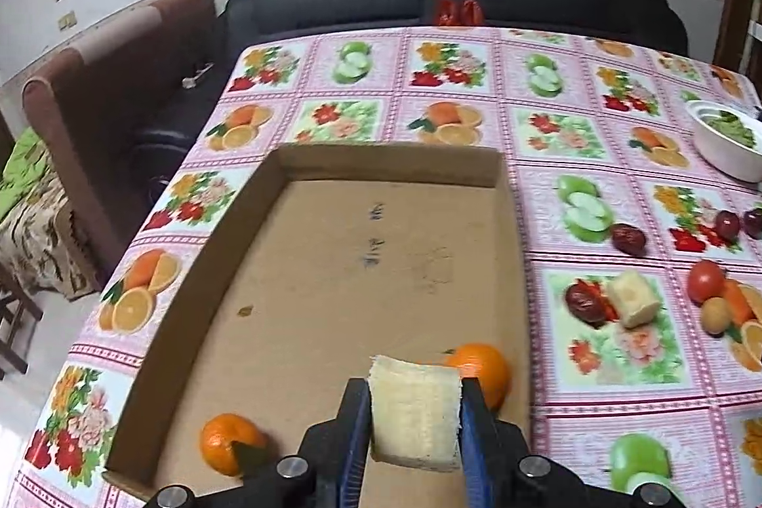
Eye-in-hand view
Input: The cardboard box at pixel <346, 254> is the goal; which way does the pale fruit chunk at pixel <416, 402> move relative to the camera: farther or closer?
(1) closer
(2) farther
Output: 2
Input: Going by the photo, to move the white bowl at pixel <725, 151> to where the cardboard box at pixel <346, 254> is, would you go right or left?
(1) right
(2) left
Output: 2
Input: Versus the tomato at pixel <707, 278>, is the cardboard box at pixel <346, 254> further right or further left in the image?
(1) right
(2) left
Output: 2
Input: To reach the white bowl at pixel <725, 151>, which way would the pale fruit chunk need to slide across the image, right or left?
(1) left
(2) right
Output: 2
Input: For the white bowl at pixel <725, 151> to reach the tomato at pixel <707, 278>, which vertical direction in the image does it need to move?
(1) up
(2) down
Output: 2
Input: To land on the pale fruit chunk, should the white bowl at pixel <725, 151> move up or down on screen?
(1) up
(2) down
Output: 2
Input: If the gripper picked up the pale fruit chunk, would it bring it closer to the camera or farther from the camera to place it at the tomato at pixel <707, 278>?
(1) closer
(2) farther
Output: 2
